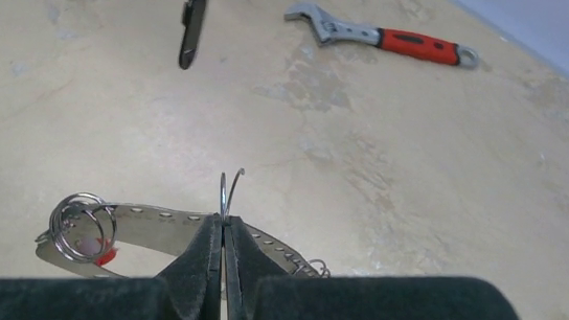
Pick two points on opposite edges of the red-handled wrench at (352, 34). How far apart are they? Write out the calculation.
Actual size ≈ 25.0 cm
Opposite edges: (284, 15), (471, 67)
Size in pixels = sqrt((471 - 284)^2 + (67 - 15)^2) = 194 px
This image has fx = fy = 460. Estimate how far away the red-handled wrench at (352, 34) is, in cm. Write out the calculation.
Distance = focal length * actual size / size in pixels = 460 * 25.0 / 194 = 59.3 cm
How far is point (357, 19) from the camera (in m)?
0.610
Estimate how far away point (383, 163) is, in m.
0.494
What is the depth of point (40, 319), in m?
0.032
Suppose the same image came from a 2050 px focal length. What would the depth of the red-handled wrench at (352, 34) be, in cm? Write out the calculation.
Distance = focal length * actual size / size in pixels = 2050 * 25.0 / 194 = 264.2 cm
